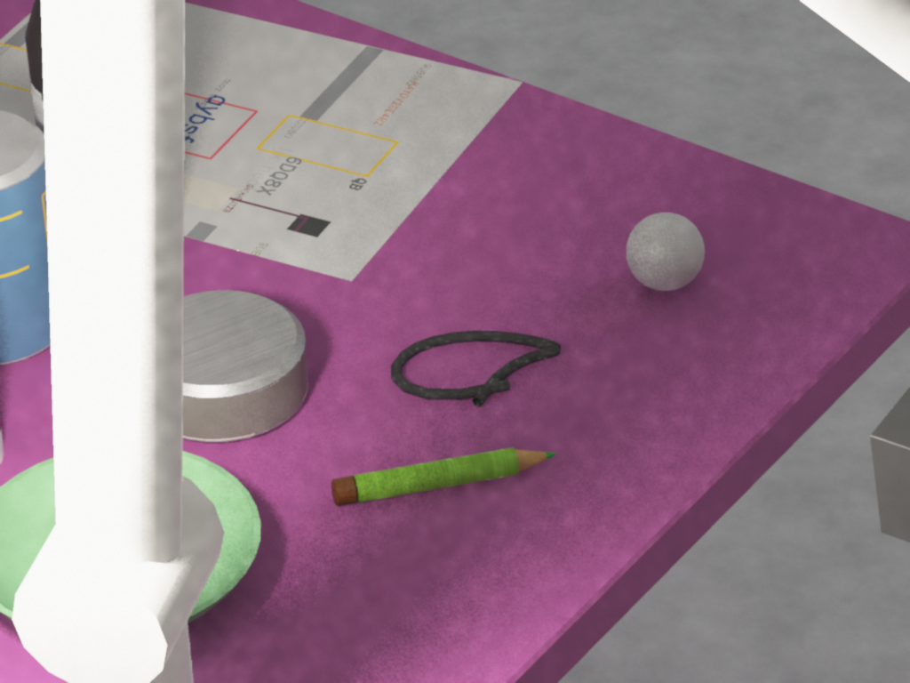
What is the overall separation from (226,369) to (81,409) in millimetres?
352

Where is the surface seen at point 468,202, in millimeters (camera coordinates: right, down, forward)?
(7, -74, 1601)

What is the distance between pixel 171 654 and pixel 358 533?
23.5cm

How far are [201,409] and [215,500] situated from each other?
2.47 inches

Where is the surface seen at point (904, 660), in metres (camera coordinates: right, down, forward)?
(0.363, 0.257, 2.426)

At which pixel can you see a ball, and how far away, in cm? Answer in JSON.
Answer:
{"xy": [665, 251], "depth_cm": 150.6}

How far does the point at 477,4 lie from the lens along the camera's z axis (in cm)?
326.8

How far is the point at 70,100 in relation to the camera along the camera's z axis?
999 millimetres

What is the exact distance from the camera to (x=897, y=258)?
1551 millimetres

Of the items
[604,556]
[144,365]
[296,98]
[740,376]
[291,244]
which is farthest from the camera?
[296,98]

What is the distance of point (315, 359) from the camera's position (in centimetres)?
149.3

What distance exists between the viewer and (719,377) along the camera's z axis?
147.4cm

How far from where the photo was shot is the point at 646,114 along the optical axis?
121.46 inches

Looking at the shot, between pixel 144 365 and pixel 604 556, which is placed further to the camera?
pixel 604 556

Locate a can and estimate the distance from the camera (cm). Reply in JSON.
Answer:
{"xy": [240, 365], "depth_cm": 143.2}

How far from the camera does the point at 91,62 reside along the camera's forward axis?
3.234 ft

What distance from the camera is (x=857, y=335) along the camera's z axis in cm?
149.9

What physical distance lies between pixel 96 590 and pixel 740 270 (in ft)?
1.731

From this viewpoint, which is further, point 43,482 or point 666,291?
point 666,291
